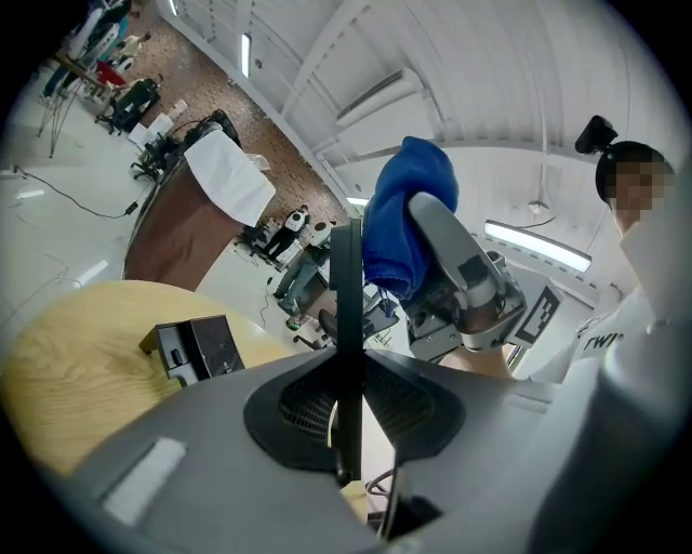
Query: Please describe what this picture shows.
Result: A fisheye view shows a robotic gripper beside a bundle of blue fabric, with a round wooden table, a person in a cap and a large room with other people in the background.
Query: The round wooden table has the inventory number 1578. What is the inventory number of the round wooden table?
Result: The inventory number of the round wooden table is 1578.
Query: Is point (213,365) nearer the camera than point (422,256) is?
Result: no
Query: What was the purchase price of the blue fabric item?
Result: The photo cannot show that.
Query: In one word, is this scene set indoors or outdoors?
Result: Indoors
